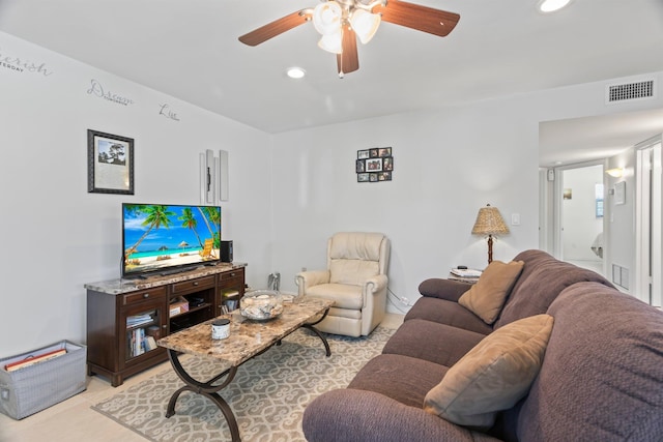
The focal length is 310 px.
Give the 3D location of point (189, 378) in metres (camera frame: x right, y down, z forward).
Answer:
(-0.82, 0.91, 1.77)

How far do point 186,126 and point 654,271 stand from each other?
573 centimetres

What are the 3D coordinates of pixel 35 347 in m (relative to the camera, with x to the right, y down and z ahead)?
(-2.10, 0.90, 2.18)

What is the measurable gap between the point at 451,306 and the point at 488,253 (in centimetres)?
116

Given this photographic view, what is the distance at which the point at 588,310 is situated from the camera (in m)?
0.87

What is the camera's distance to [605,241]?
16.2 ft

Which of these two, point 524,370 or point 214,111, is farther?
point 214,111

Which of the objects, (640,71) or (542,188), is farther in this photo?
(542,188)

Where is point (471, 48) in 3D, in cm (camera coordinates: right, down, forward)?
(103, -126, 224)

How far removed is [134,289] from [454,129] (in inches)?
134

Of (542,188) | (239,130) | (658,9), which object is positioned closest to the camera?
(658,9)

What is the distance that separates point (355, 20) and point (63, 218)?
8.21 feet

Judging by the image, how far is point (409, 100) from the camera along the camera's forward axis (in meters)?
3.27

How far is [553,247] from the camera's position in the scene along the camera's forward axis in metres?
6.00

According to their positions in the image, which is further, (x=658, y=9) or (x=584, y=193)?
(x=584, y=193)

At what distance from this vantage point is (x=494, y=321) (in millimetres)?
1973

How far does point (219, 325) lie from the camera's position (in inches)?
71.4

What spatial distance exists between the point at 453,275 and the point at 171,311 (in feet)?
8.50

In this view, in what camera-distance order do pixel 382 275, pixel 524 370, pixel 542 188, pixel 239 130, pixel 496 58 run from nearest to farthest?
pixel 524 370, pixel 496 58, pixel 382 275, pixel 239 130, pixel 542 188

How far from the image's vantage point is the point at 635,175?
155 inches

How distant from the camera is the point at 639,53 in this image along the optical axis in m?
2.31

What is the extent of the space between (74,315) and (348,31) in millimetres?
2814

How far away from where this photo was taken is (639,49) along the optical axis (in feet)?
7.39
